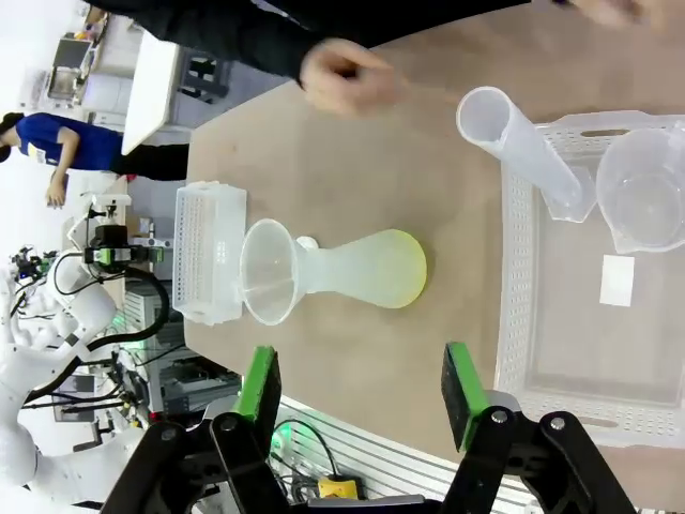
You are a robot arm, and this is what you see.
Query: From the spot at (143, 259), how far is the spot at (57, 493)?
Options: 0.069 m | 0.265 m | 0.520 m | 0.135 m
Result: 0.520 m
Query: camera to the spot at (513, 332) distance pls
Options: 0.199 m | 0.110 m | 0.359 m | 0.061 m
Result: 0.359 m
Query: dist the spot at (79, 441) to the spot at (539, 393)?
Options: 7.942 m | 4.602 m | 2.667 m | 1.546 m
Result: 4.602 m
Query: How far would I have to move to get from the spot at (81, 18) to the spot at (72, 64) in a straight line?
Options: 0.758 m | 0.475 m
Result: 0.758 m
